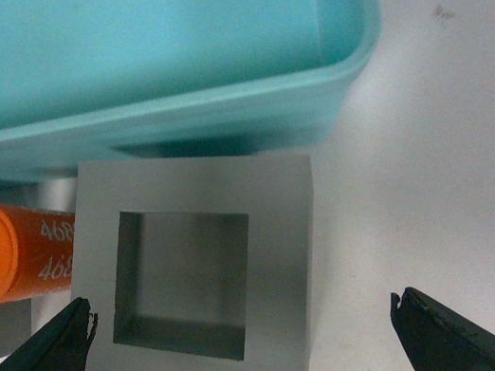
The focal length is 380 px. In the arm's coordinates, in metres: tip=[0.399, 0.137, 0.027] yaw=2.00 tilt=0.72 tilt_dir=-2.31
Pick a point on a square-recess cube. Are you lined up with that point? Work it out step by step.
Square-recess cube: pixel (282, 231)
Spot straight below the gripper: (247, 293)
Offset right in the image ≈ 0.012 m
Offset up in the image ≈ 0.021 m
Image right, in the arm's axes = (cos(yaw), sin(yaw)) = (cos(2.00), sin(2.00)) = (-0.416, 0.909)
Image up, in the arm's axes = (-sin(yaw), cos(yaw)) = (-0.909, -0.416)
Move = offset right · image right + offset up · image up = 0.012 · (-0.416, 0.909) + 0.021 · (-0.909, -0.416) = (-0.024, 0.002) m
Goal = tip + move = (0.399, 0.137) + (-0.024, 0.002) = (0.375, 0.139) m
Distance to move = √((-0.024)² + 0.002²) = 0.024 m
Lined up (within 0.02 m)? 0.024 ≥ 0.02, so no
